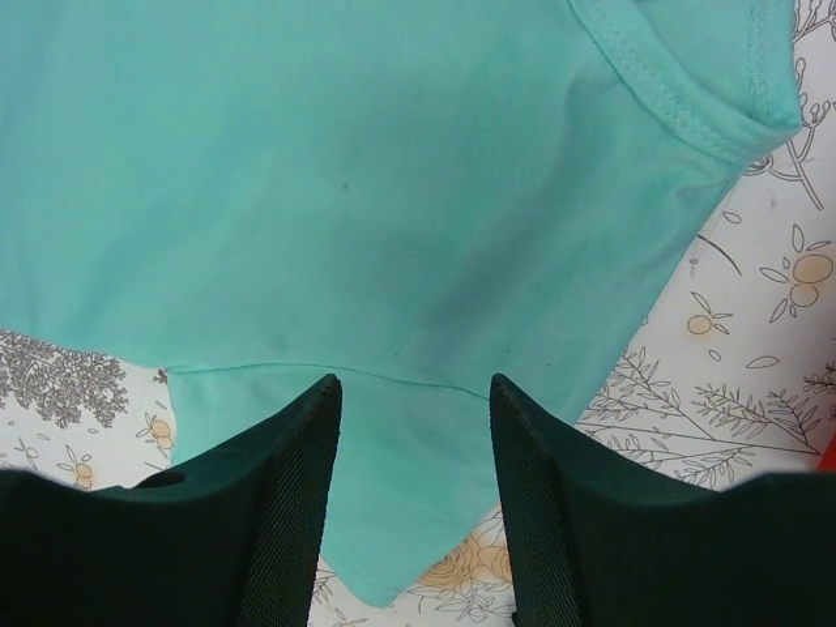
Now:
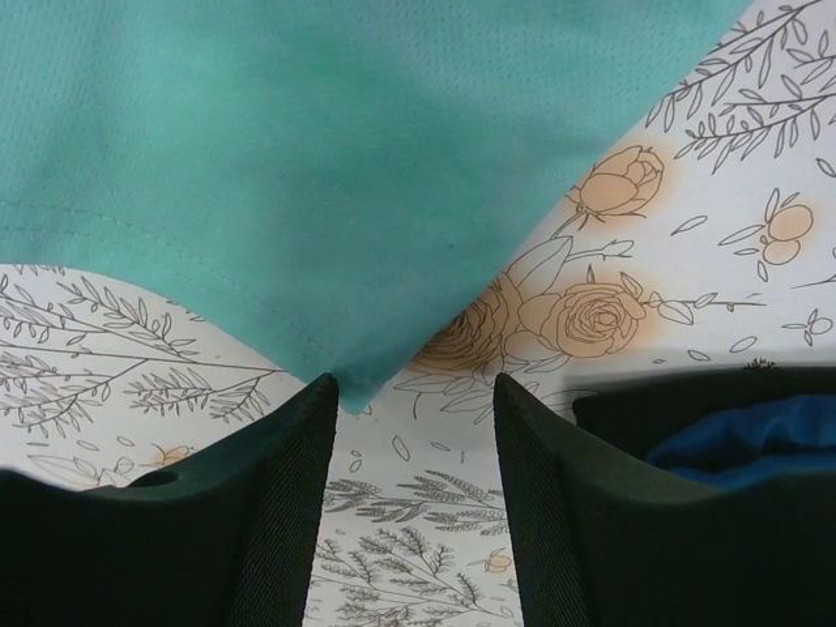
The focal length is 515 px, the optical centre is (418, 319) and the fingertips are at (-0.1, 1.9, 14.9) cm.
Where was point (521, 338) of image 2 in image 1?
[482, 569]
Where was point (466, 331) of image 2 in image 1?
[449, 562]
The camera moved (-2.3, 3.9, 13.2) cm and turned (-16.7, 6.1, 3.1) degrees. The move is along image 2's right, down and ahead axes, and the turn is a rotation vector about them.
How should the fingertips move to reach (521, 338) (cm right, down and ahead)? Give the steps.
Match in image 1: (482, 569)
Lens distortion: small
Without the rotation = (482, 569) rotated by (16.7, -6.1, -3.1) degrees = (432, 399)
Disparity in x = 432 - 521 = -89 px
Pixels from centre = 432 - 418 = 14 px
Depth = (focal length * move right - pixels from centre * move ahead) / disparity = (515 * (-2.3) - 14 * 13.2) / (-89) = (-1184.5 - 184.8) / (-89) = -1369.3 / (-89) = 15.4 cm
Right of the camera = (x - centre x) * depth / focal length = (521 - 418) * 15.4 / 515 = 3.1 cm
Down from the camera = (y - centre y) * depth / focal length = (338 - 319) * 15.4 / 515 = 0.6 cm
Offset = (right, down, depth) - fingertips = (3.1, 0.6, 15.4) - (-0.1, 1.9, 14.9) = (3.2, -1.3, 0.5) cm
Is that point where the fingertips would close? maybe
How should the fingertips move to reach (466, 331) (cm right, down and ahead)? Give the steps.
Match in image 1: (449, 562)
Lens distortion: small
Without the rotation = (449, 562) rotated by (16.7, -6.1, -3.1) degrees = (402, 396)
Disparity in y = 396 - 331 = 65 px
Pixels from centre = 396 - 319 = 77 px
Depth = (focal length * move down - pixels from centre * move ahead) / disparity = (515 * 3.9 - 77 * 13.2) / 65 = (2008.5 - 1016.4) / 65 = 992.1 / 65 = 15.3 cm
Right of the camera = (x - centre x) * depth / focal length = (466 - 418) * 15.3 / 515 = 1.4 cm
Down from the camera = (y - centre y) * depth / focal length = (331 - 319) * 15.3 / 515 = 0.4 cm
Offset = (right, down, depth) - fingertips = (1.4, 0.4, 15.3) - (-0.1, 1.9, 14.9) = (1.5, -1.5, 0.4) cm
Is that point where the fingertips would close? maybe
